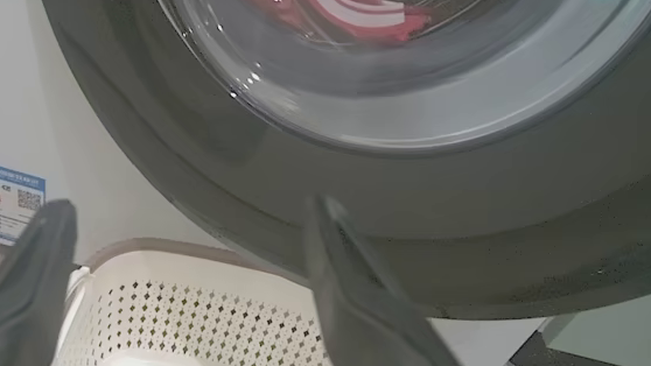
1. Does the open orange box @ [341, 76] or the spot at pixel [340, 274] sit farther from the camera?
can't see any open orange box
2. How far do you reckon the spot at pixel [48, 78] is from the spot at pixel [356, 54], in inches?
11.3 in
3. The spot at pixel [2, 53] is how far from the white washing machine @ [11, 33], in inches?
1.0 in
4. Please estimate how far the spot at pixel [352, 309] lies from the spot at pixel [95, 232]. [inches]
23.2 in
